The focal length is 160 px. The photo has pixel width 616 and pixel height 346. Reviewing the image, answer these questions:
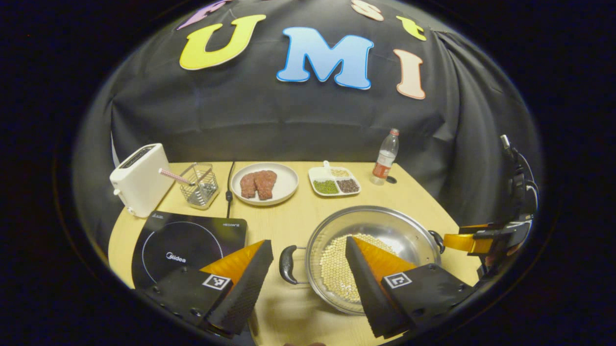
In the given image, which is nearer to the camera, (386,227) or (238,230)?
(238,230)

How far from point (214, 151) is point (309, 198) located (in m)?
0.45

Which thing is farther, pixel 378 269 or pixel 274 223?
pixel 274 223

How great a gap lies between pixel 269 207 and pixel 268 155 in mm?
293

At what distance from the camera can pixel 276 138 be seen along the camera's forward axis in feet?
1.92

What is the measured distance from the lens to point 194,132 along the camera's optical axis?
489 millimetres

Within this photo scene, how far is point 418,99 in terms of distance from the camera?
552mm

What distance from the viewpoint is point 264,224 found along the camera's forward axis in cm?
35.3

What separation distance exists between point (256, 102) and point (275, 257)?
1.782 feet

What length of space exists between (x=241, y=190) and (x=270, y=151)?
0.25 m

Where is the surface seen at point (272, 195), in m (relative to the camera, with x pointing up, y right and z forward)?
(-0.075, -0.103, 0.446)

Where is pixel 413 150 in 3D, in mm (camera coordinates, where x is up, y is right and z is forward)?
(139, 583, 714)

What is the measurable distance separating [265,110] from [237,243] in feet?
1.61

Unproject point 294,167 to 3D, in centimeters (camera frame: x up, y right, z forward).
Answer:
(2.6, -5.4, 61.2)

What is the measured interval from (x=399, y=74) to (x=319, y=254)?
0.81m

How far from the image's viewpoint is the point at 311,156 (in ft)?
2.16

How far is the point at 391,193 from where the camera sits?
50.2 centimetres

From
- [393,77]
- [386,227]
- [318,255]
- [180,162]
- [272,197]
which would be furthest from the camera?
[180,162]

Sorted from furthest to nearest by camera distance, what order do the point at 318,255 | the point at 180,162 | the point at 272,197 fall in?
1. the point at 180,162
2. the point at 272,197
3. the point at 318,255

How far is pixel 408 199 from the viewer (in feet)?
1.56

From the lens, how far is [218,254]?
20.8cm

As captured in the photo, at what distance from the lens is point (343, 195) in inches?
18.86

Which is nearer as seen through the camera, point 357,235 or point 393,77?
point 357,235
